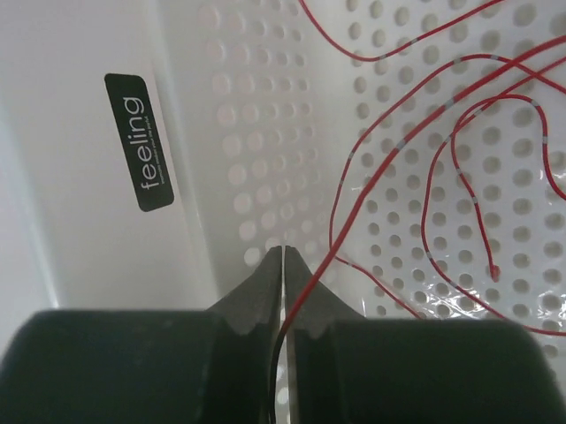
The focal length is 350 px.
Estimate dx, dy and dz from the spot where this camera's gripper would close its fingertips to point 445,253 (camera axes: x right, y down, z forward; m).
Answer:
(0.079, 0.001, 0.017)

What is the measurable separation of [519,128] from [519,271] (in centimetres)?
6.2

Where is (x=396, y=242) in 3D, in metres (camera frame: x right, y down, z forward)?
(0.059, 0.013, 0.180)

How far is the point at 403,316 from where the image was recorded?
0.624ft

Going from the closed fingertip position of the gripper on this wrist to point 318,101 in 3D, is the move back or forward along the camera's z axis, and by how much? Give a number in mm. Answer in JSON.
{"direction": "forward", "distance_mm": 35}

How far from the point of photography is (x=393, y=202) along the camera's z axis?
175 mm

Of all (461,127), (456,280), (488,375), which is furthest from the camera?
(456,280)

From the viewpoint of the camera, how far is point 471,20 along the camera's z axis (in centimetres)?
13.5

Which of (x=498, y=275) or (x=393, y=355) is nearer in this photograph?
(x=393, y=355)

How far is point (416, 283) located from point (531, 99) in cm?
9.7

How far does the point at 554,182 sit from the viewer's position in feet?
0.435

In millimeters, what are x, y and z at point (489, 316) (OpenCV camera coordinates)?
(97, 47, 162)

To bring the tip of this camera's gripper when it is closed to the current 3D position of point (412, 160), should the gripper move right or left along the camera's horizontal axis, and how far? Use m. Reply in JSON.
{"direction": "right", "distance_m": 0.062}

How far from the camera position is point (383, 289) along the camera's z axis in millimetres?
193

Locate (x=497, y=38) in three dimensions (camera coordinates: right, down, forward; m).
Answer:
(0.082, -0.069, 0.131)

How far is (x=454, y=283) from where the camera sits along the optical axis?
0.168 m

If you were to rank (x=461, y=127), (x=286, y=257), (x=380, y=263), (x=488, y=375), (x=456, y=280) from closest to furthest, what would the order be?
1. (x=488, y=375)
2. (x=286, y=257)
3. (x=461, y=127)
4. (x=456, y=280)
5. (x=380, y=263)

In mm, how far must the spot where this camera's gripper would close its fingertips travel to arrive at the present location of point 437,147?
86

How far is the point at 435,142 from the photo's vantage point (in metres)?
0.155

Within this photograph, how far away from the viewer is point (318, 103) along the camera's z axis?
0.184 m

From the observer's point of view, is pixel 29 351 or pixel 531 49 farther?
pixel 531 49

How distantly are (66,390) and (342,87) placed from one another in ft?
0.572

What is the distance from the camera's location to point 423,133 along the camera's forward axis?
15.7 cm

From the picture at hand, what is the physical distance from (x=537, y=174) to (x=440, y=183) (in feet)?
0.119

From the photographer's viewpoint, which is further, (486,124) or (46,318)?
(486,124)
